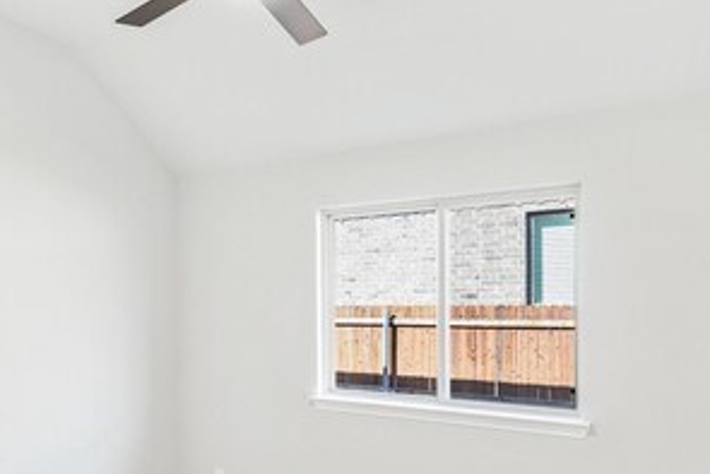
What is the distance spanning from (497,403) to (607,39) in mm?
1820

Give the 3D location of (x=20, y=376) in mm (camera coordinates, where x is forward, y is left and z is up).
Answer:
(3327, 1815, -753)

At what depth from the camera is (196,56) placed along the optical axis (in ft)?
11.9

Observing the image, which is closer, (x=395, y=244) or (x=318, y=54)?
(x=318, y=54)

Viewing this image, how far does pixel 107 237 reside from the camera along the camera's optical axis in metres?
3.97

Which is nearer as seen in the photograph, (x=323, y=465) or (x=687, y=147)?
(x=687, y=147)

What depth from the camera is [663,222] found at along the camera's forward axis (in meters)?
3.18

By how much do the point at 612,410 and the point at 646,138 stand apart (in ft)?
4.05

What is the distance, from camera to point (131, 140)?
13.8 feet

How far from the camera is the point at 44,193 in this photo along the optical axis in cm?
358

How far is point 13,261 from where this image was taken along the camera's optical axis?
3362 millimetres

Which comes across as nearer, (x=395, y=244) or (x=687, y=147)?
(x=687, y=147)

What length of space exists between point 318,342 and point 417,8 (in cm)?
193

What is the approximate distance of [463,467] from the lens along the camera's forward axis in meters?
3.49

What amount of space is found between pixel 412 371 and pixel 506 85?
1636 mm

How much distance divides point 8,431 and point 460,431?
241 cm

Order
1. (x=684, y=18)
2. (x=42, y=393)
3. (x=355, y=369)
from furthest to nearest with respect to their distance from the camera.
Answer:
(x=355, y=369)
(x=42, y=393)
(x=684, y=18)

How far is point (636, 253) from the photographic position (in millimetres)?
3213

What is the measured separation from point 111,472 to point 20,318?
1169mm

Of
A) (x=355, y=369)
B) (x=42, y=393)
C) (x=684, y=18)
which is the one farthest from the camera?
(x=355, y=369)

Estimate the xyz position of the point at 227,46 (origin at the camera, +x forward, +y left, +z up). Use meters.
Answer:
(3.51, 0.68, 0.96)

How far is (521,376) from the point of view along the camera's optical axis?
3.62 meters

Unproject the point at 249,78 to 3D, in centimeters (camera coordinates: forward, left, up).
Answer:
(366, 59, 83)
